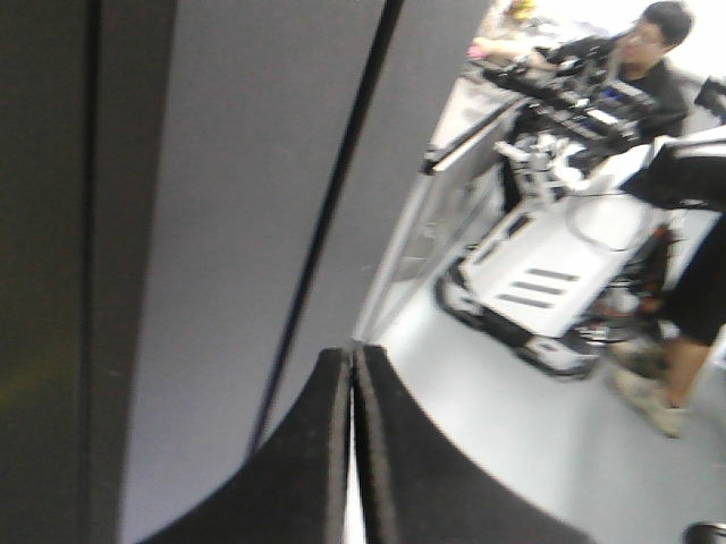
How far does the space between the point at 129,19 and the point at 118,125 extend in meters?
0.087

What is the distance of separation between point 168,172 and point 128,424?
0.356 m

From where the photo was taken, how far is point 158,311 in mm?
587

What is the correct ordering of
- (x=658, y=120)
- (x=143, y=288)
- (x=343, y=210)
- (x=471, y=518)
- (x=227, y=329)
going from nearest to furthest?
(x=471, y=518), (x=143, y=288), (x=227, y=329), (x=343, y=210), (x=658, y=120)

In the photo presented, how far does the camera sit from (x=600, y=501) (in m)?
1.625

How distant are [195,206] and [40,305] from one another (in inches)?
9.65

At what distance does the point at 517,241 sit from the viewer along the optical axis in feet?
6.149

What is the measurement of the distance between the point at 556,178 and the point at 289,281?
1.168 meters

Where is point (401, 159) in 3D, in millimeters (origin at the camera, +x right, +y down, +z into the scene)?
(93, -163, 1039)

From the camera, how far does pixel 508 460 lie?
1.646 metres

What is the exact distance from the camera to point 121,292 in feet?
1.829

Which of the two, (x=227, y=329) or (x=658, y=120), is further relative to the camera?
(x=658, y=120)

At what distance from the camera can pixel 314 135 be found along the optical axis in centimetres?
68.1

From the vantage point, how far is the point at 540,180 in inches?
69.40

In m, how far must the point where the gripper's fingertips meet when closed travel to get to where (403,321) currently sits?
1.862

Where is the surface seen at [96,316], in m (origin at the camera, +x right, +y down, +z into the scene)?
(-0.269, 0.074, 0.597)

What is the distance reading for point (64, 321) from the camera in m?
0.625

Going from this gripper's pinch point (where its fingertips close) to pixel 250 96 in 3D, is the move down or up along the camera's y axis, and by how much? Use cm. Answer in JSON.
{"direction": "up", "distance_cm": 16.8}

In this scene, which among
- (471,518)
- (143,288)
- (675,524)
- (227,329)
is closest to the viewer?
(471,518)

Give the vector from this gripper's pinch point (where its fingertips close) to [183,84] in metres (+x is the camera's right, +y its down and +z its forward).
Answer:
(-0.128, -0.154, 0.308)

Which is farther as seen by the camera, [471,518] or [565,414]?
[565,414]

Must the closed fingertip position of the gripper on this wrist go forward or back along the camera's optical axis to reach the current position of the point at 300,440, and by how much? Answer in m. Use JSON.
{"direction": "back", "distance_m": 0.040}

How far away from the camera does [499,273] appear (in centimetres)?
191.2

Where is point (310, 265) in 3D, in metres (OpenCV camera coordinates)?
(-0.069, 0.032, 0.956)

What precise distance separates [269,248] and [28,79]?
0.350 m

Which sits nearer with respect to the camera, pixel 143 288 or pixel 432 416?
pixel 143 288

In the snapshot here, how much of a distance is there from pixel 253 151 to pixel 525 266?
1.462 metres
